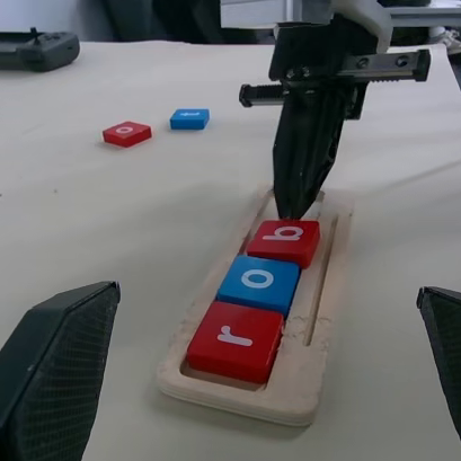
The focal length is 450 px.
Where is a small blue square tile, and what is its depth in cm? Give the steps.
Position in the image: (257, 282)
Endpoints: (226, 274), (293, 291)
Size in the image = sqrt((293 - 226)**2 + (291 - 274)**2) = 69 px
Actual size ~ 2.9 cm
Distance from the camera = focal length * actual size / size in the image = 450 * 2.9 / 69 = 18.9 cm
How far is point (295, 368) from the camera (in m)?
0.15
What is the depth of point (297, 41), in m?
0.21
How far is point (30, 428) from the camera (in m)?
0.06
